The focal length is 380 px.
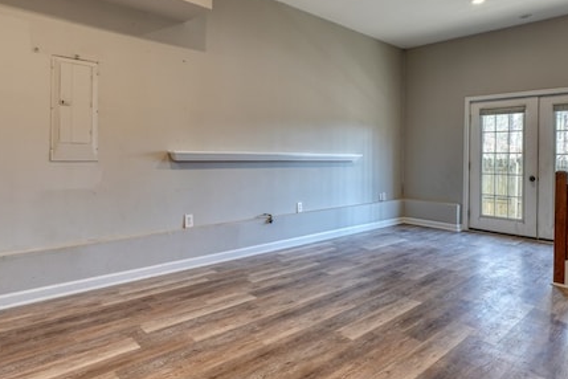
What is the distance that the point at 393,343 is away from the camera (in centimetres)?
244

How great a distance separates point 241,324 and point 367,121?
417cm

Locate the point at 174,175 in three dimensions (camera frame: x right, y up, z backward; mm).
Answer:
(-1101, 149, -3727)

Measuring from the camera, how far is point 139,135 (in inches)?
136

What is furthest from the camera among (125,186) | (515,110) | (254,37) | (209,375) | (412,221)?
(412,221)

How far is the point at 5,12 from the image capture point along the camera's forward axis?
8.78ft

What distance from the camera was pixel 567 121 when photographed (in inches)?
196

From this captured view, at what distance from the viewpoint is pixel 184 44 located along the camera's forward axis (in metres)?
3.67

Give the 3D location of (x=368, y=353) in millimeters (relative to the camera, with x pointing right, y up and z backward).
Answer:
(499, -959, -2328)

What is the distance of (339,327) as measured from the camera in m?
2.65

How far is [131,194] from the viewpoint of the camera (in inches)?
136

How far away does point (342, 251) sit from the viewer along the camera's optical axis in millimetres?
4651

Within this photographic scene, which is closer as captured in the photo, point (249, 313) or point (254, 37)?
point (249, 313)

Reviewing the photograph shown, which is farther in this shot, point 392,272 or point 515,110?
point 515,110

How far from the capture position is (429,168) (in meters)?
6.41

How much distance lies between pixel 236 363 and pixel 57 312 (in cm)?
153

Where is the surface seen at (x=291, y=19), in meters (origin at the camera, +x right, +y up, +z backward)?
(0.10, 2.20, -4.65)

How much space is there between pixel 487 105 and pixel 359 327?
15.0 feet

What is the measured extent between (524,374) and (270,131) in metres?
3.28

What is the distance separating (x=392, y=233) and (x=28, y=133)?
4.73 meters

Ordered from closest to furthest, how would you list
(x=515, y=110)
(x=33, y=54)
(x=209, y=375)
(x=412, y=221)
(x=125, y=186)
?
(x=209, y=375)
(x=33, y=54)
(x=125, y=186)
(x=515, y=110)
(x=412, y=221)

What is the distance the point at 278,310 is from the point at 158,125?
2046 millimetres

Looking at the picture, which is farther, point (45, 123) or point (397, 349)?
point (45, 123)
